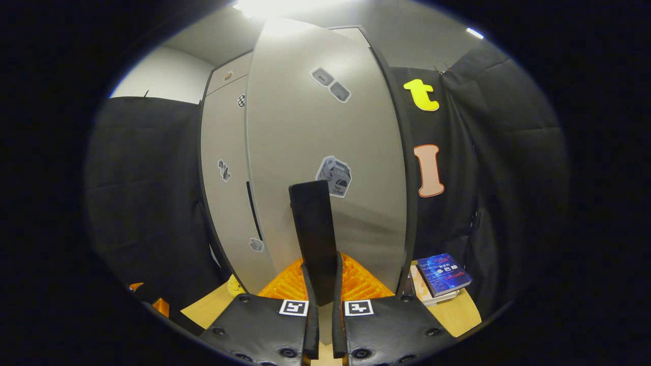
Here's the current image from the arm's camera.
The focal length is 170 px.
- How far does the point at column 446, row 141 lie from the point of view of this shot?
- The camera is separated from the point at column 446, row 141 by 73.5 centimetres.
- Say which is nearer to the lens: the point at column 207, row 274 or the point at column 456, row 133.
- Depth-wise, of the point at column 207, row 274 and the point at column 456, row 133, the nearer is the point at column 456, row 133.
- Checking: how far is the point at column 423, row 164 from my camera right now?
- The photo places the point at column 423, row 164 at a depth of 78.5 centimetres.
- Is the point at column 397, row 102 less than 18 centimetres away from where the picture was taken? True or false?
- false
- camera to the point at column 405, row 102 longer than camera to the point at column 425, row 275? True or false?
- true
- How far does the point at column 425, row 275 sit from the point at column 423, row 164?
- distance from the point at column 423, row 164 to the point at column 425, row 275 is roughly 64.1 centimetres
